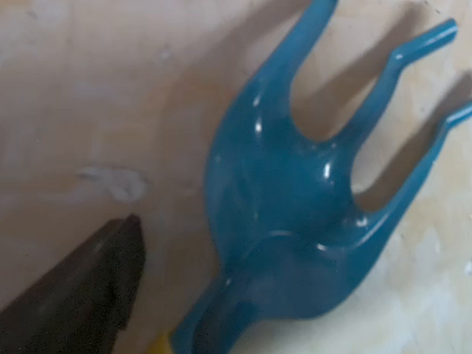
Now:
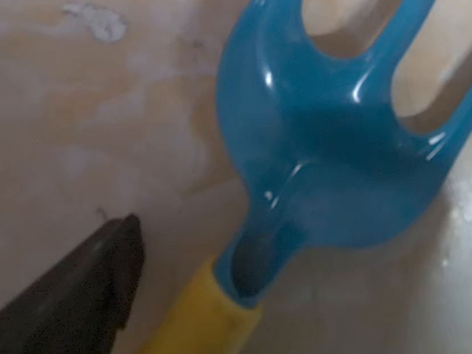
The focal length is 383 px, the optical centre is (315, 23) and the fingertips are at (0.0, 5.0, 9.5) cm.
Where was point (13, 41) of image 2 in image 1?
[20, 214]
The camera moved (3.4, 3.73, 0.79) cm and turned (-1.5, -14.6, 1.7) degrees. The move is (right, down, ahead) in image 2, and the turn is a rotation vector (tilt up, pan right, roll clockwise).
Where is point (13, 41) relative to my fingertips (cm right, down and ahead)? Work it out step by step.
Same point in image 1: (20, 214)
Lens distortion: small
Without the rotation = (20, 214) rotated by (1.5, 14.6, -1.7) degrees = (159, 183)
Shift in x = 159 − 13 = 146 px
Pixels from centre = 159 − 315 = -156 px
Depth = (focal length × move right − pixels from centre × move ahead) / shift = (383 × 3.4 − (-156) × 0.79) / 146 = (1302.2 − (-123.24)) / 146 = 1425.44 / 146 = 9.8 cm
Right of the camera = (x − centre x) × depth / focal length = (13 − 315) × 9.8 / 383 = -7.7 cm
Down from the camera = (y − centre y) × depth / focal length = (41 − 23) × 9.8 / 383 = 0.5 cm
From the fingertips = (right, down, depth) − fingertips = (-7.7, 0.5, 9.8) − (0.0, 5.0, 9.5) = (-7.7, -4.5, 0.3) cm
Between the fingers? no
